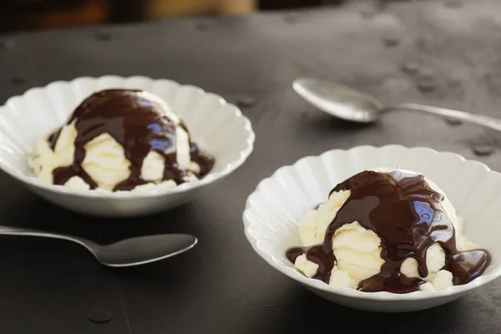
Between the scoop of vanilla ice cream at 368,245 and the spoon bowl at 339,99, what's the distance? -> 21.0 cm
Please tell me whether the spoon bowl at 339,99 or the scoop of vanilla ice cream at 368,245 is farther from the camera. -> the spoon bowl
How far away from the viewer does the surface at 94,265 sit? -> 52.1 cm
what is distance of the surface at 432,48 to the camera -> 77.6 cm
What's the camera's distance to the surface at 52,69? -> 72.6 cm
